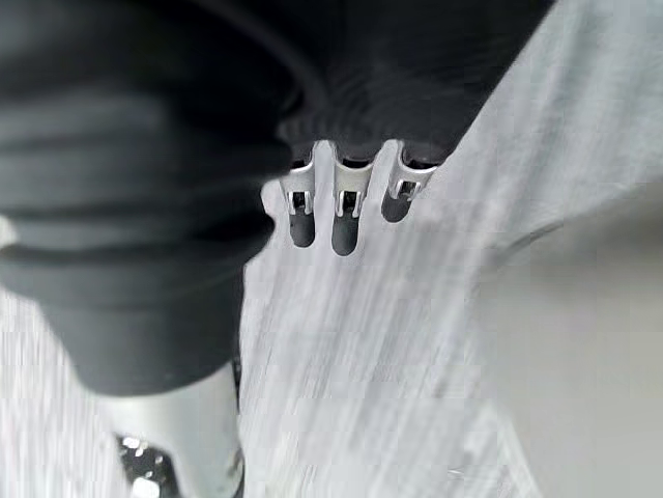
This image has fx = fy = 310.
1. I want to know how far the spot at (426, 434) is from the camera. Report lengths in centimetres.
Around 55.6 centimetres
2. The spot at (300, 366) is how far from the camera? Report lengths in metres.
Around 0.667 metres
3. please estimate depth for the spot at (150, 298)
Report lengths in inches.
Around 1.9 inches
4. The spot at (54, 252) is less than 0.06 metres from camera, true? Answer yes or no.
Yes
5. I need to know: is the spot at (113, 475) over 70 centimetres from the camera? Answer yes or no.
Yes
